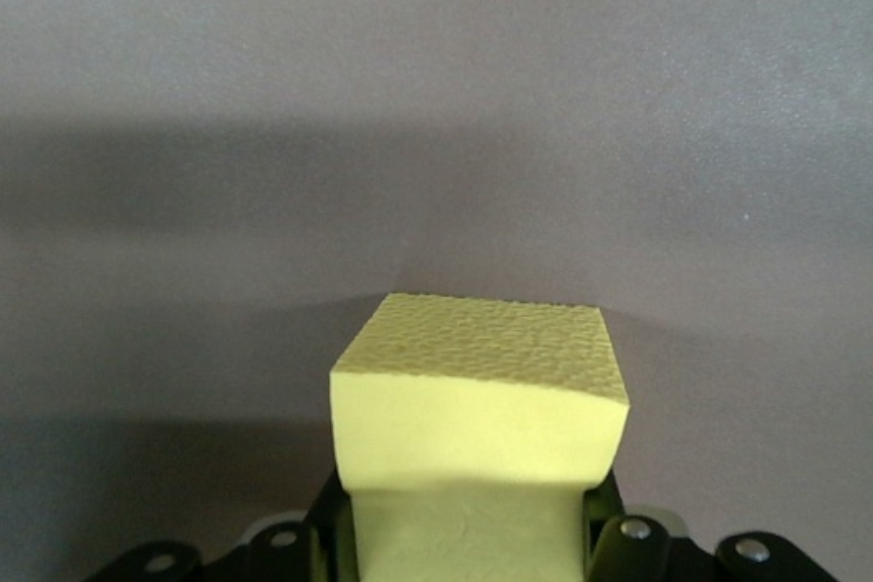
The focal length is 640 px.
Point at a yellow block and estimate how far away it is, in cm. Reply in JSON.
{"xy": [482, 410], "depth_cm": 12.8}
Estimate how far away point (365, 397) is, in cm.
12.8
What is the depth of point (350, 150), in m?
0.18
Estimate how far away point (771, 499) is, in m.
0.20
